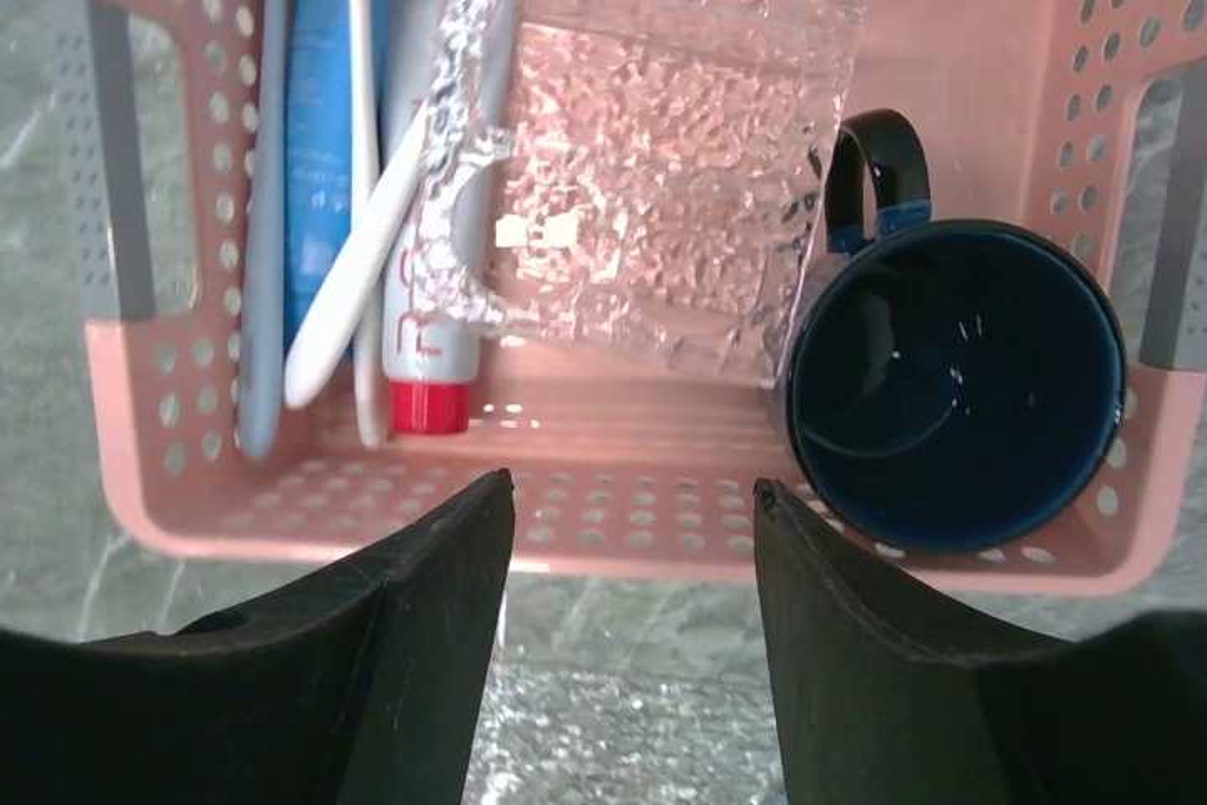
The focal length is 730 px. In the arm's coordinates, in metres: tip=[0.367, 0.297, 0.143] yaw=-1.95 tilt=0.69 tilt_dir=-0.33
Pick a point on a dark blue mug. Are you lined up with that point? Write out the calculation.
Dark blue mug: pixel (947, 401)
Where the gripper would land, going straight down: (659, 389)
Gap right in the image ≈ 0.107 m
Gap up in the image ≈ -0.004 m
Image right, in the arm's axes = (cos(yaw), sin(yaw)) = (cos(-1.95), sin(-1.95)) = (-0.370, -0.929)
Image up, in the arm's axes = (-sin(yaw), cos(yaw)) = (0.929, -0.370)
Move = gap right × image right + gap up × image up = 0.107 × (-0.370, -0.929) + (-0.004) × (0.929, -0.370) = (-0.043, -0.098) m
New position = tip + move = (0.367, 0.297) + (-0.043, -0.098) = (0.324, 0.199) m
Length of the move = √((-0.043)² + (-0.098)²) = 0.107 m
Lined up (within 0.02 m)? 0.107 ≥ 0.02, so no
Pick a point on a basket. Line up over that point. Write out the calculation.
Basket: pixel (636, 445)
Where the gripper would land, going straight down: (659, 389)
Gap right in the image ≈ -0.009 m
Gap up in the image ≈ -0.022 m
Image right, in the arm's axes = (cos(yaw), sin(yaw)) = (cos(-1.95), sin(-1.95)) = (-0.370, -0.929)
Image up, in the arm's axes = (-sin(yaw), cos(yaw)) = (0.929, -0.370)
Move = gap right × image right + gap up × image up = -0.009 × (-0.370, -0.929) + (-0.022) × (0.929, -0.370) = (-0.017, 0.017) m
New position = tip + move = (0.367, 0.297) + (-0.017, 0.017) = (0.350, 0.314) m
Length of the move = √((-0.017)² + 0.017²) = 0.024 m
Lined up already (within 0.02 m)? 0.024 ≥ 0.02, so no
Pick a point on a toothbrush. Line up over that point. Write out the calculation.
Toothbrush: pixel (260, 326)
Where the gripper would land, going straight down: (659, 389)
Gap right in the image ≈ -0.126 m
Gap up in the image ≈ 0.027 m
Image right, in the arm's axes = (cos(yaw), sin(yaw)) = (cos(-1.95), sin(-1.95)) = (-0.370, -0.929)
Image up, in the arm's axes = (-sin(yaw), cos(yaw)) = (0.929, -0.370)
Move = gap right × image right + gap up × image up = -0.126 × (-0.370, -0.929) + 0.027 × (0.929, -0.370) = (0.072, 0.107) m
New position = tip + move = (0.367, 0.297) + (0.072, 0.107) = (0.439, 0.404) m
Length of the move = √(0.072² + 0.107²) = 0.129 m
Lined up already (within 0.02 m)? 0.129 ≥ 0.02, so no
